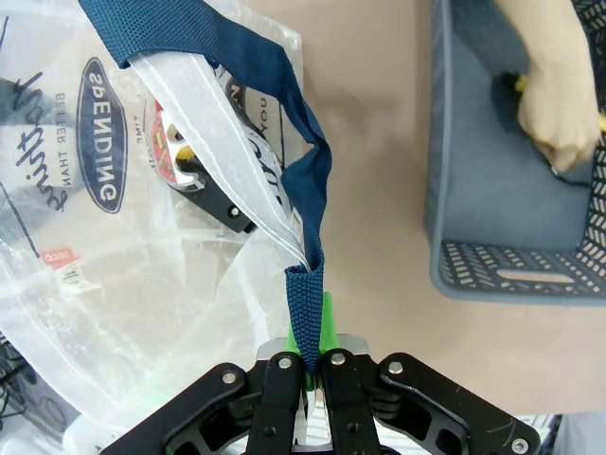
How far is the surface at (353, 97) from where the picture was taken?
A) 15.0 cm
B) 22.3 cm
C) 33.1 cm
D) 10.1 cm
C) 33.1 cm

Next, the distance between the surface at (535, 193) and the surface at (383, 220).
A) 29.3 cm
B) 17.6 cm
B) 17.6 cm

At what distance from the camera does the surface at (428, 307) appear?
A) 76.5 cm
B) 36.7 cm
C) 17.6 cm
B) 36.7 cm

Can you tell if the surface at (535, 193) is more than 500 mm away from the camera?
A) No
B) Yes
A) No

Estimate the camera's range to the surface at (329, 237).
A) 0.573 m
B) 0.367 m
B) 0.367 m

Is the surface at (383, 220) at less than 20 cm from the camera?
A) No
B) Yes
A) No

